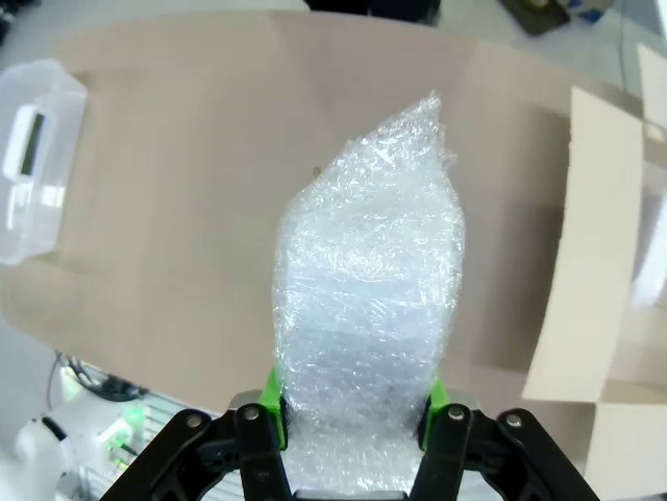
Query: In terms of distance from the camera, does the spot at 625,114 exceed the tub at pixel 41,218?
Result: No.
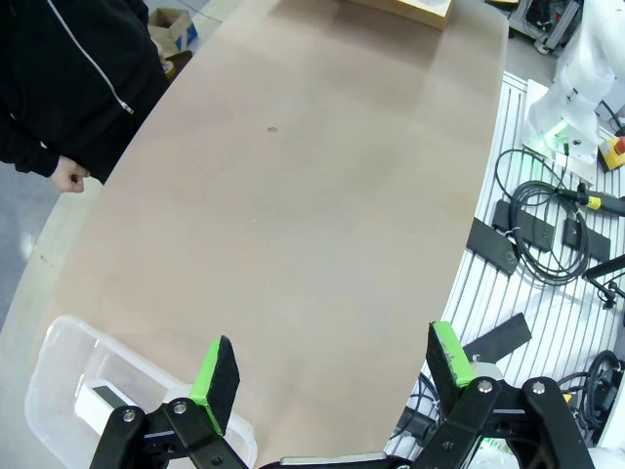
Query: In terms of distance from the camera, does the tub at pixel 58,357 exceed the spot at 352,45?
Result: No.
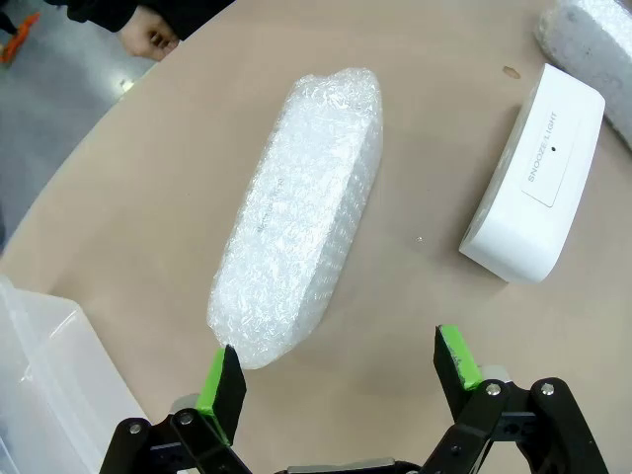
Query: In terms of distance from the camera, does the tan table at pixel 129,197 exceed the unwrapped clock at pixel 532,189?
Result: Yes.
